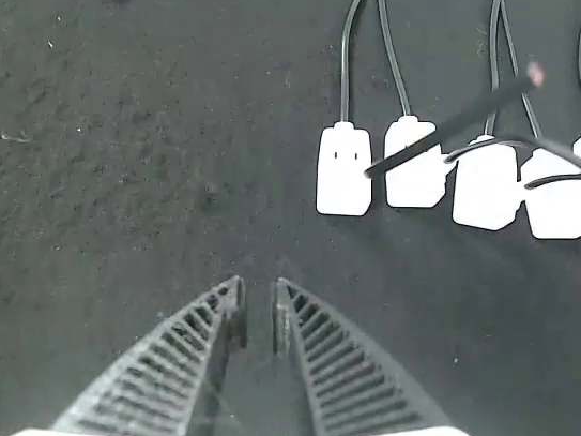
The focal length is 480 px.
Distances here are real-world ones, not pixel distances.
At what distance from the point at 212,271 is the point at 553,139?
0.228 meters

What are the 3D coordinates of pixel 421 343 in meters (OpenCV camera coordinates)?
(0.072, 0.069, 0.269)

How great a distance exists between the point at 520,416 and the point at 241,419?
148mm

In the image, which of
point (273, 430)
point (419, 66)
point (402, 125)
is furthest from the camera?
point (419, 66)

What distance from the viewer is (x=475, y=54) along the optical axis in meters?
0.327

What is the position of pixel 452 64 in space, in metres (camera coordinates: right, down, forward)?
(0.106, -0.101, 0.324)

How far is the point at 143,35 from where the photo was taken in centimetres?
31.9

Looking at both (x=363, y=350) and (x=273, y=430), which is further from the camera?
(x=273, y=430)

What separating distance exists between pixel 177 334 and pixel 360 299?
185mm

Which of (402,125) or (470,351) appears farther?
(402,125)

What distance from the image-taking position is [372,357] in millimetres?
97

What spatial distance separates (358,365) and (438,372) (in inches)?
7.47

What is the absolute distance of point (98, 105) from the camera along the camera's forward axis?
11.88 inches

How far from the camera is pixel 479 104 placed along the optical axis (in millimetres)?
313

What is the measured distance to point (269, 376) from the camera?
260mm

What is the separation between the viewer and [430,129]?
0.301 m

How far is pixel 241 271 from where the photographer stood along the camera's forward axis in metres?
0.277

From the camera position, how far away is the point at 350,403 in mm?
88

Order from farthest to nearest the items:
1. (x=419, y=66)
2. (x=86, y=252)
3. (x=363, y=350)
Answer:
(x=419, y=66)
(x=86, y=252)
(x=363, y=350)

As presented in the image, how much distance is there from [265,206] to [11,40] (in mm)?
197

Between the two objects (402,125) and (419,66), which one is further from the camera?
(419,66)

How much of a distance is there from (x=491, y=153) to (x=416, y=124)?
0.047 meters

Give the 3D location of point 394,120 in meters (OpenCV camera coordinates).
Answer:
(0.066, -0.062, 0.310)
